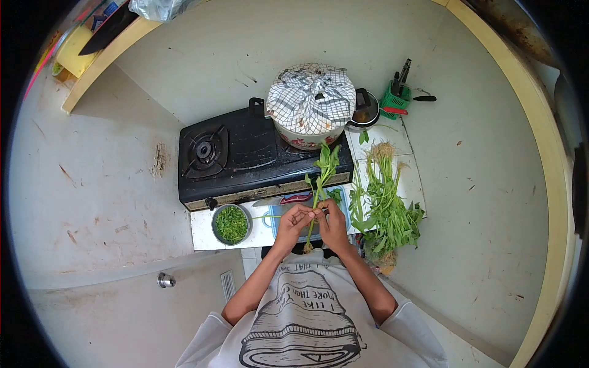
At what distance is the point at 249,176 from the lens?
26.09 inches

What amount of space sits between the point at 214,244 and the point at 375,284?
2.105 feet

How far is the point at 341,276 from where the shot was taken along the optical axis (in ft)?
1.426

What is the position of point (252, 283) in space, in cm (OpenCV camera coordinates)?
(-11.3, 22.6, 41.1)

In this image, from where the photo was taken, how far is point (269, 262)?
42.8 cm

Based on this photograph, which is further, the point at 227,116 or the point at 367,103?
the point at 227,116

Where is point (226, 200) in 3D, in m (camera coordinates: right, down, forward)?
(-0.286, 0.039, 0.706)

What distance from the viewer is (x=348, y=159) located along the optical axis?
662 mm

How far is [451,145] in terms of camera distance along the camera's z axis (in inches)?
19.95

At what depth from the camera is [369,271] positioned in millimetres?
424

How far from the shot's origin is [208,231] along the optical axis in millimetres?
750

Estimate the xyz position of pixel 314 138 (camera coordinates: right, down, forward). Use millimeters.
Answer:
(45, -149, 525)

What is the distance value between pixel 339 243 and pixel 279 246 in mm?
146

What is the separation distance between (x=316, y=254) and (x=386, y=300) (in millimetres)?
247

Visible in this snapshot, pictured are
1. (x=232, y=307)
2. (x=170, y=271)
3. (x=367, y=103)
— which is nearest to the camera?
(x=232, y=307)

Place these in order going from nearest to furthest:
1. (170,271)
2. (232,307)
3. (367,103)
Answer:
1. (232,307)
2. (367,103)
3. (170,271)

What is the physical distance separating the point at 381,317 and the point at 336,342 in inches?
8.95

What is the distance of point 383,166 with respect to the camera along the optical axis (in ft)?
2.407

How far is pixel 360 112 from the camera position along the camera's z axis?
774 millimetres

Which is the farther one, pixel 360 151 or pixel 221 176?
pixel 360 151

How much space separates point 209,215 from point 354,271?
25.36 inches

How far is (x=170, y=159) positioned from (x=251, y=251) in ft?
3.674
